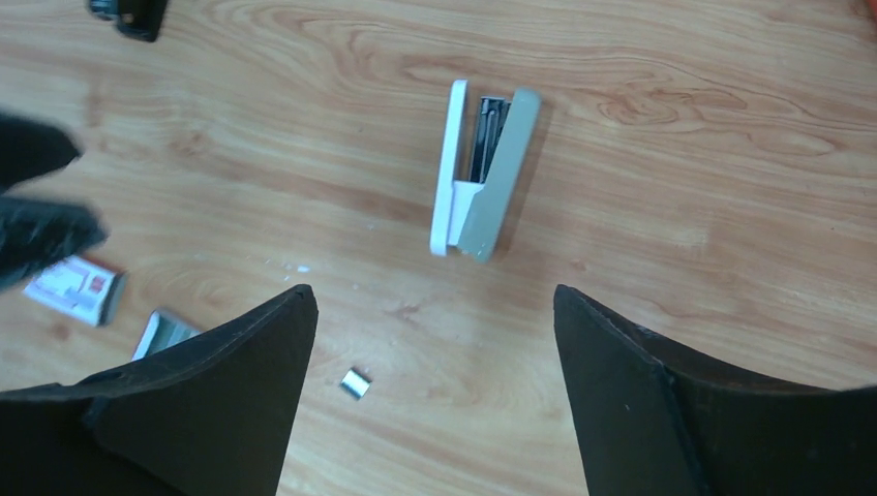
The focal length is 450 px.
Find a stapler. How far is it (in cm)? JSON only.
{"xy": [473, 198], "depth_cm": 25.3}
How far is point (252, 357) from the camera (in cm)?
10.0
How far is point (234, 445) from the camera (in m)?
0.09
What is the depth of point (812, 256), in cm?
24.7
